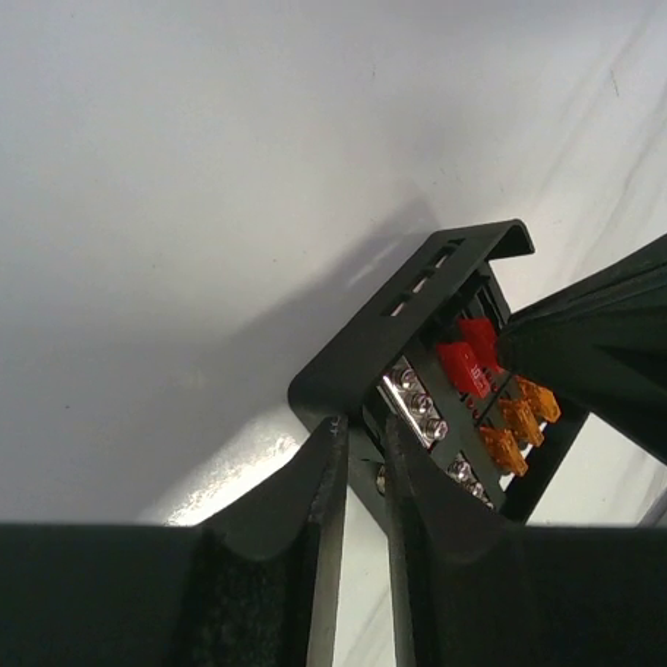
the red fuse seen at (x=461, y=366) distance from viewpoint (centimetres)	16.8
the red fuse seen at (x=461, y=366) side-to-side offset (centimetres)	right 3.4
